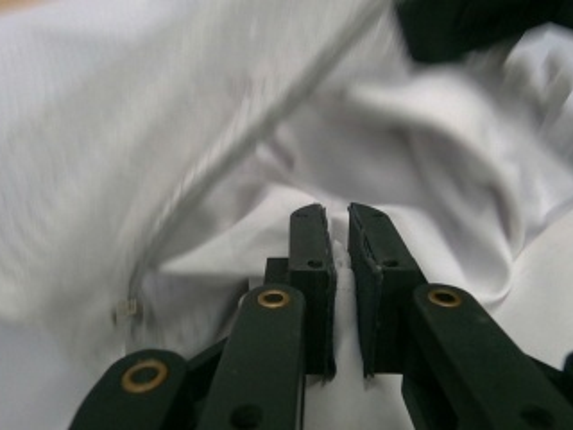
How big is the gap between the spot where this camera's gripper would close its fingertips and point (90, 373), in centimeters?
9.7

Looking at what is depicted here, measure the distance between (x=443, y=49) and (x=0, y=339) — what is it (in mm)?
189

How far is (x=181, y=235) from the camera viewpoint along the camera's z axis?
113 mm

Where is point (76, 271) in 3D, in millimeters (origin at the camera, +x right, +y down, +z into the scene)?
(-60, 16, 112)

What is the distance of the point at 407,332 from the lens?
7.2 centimetres

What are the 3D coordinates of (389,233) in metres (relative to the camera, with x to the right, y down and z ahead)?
(0.023, 0.004, 0.085)

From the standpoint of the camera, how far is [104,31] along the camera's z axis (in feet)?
0.979

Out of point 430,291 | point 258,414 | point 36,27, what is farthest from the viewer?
point 36,27

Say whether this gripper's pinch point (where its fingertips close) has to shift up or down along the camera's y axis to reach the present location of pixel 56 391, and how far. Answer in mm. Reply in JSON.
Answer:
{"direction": "down", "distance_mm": 56}

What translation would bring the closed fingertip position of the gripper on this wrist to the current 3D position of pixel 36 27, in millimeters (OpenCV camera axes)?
(-205, -152, 188)

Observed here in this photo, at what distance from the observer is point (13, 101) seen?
0.241 metres

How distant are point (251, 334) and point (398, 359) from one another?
0.105ft

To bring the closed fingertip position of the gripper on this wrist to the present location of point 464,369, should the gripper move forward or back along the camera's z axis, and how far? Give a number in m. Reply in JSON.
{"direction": "back", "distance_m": 0.063}

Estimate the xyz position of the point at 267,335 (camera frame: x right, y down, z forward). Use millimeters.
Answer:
(-3, 19, 61)

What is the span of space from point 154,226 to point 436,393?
7.9cm

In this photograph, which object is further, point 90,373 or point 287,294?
point 90,373

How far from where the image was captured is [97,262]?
112 mm

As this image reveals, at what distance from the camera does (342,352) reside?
0.083 meters

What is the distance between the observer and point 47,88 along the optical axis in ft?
0.821

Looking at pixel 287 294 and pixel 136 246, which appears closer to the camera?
pixel 287 294

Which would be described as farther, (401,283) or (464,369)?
(401,283)

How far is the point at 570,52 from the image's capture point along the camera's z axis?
0.288m

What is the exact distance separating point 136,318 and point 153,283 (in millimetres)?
11

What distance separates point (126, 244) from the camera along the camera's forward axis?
11.0 centimetres

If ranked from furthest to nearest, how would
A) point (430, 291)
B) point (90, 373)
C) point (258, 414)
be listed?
point (90, 373), point (430, 291), point (258, 414)

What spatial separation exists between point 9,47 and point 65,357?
0.248 meters
